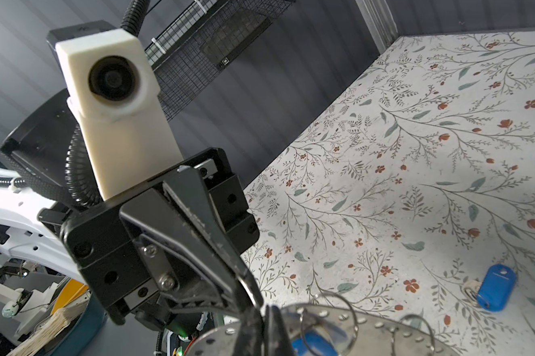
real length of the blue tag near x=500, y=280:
4.8 cm
